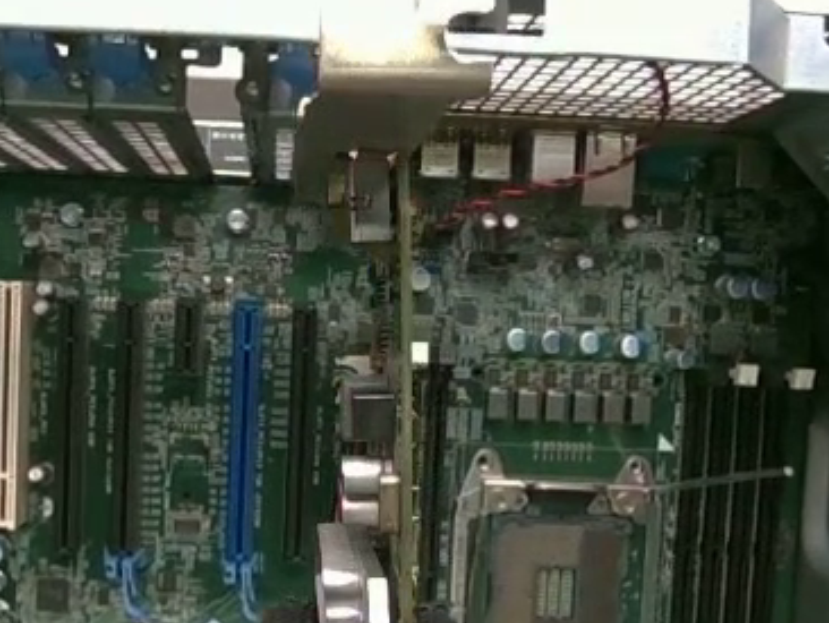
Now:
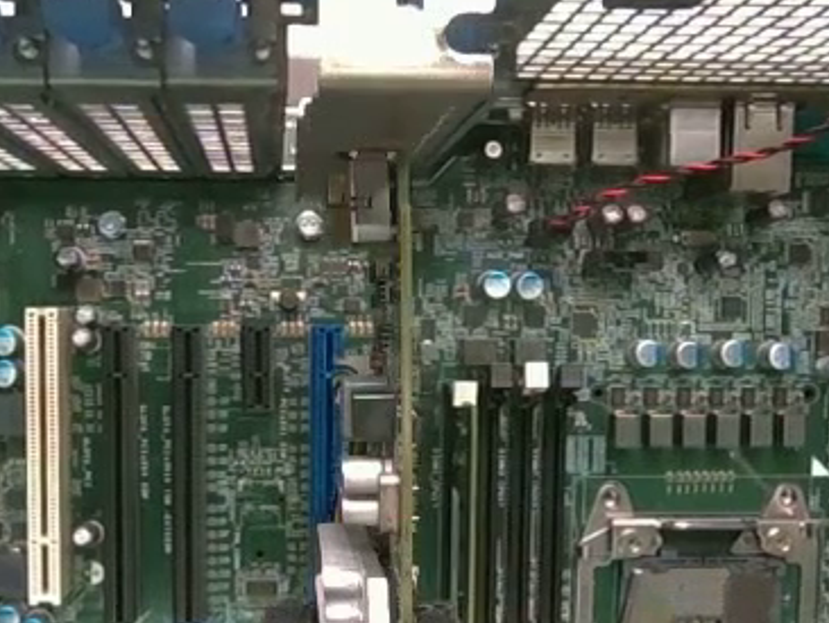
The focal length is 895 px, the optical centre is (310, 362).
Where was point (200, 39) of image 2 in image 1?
[116, 75]
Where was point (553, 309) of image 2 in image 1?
[441, 299]
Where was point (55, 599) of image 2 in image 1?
[11, 525]
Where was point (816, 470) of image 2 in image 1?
[662, 445]
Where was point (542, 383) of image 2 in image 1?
[424, 360]
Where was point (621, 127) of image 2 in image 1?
[498, 148]
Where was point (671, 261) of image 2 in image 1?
[543, 263]
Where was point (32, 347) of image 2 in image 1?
[0, 314]
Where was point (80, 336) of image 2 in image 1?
[40, 306]
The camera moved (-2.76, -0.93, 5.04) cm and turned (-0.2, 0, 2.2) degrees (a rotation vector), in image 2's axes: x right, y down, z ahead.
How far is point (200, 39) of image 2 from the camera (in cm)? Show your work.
In image 1: (116, 75)
Lens distortion: small
Without the rotation = (116, 75) rotated by (0.2, 0, -2.2) degrees = (105, 79)
Disparity in x = 105 - 200 = -95 px
Pixels from centre = 105 - 310 = -205 px
Depth = (focal length * move right - pixels from centre * move ahead) / disparity = (895 * (-2.76) - (-205) * 5.04) / (-95) = (-2470.2 - (-1033.2)) / (-95) = -1437 / (-95) = 15.1 cm
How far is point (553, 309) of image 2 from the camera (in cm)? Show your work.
In image 1: (441, 299)
Lens distortion: small
Without the rotation = (441, 299) rotated by (0.2, 0, -2.2) degrees = (438, 291)
Disparity in x = 438 - 553 = -115 px
Pixels from centre = 438 - 310 = 128 px
Depth = (focal length * move right - pixels from centre * move ahead) / disparity = (895 * (-2.76) - 128 * 5.04) / (-115) = (-2470.2 - 645.12) / (-115) = -3115.32 / (-115) = 27.1 cm
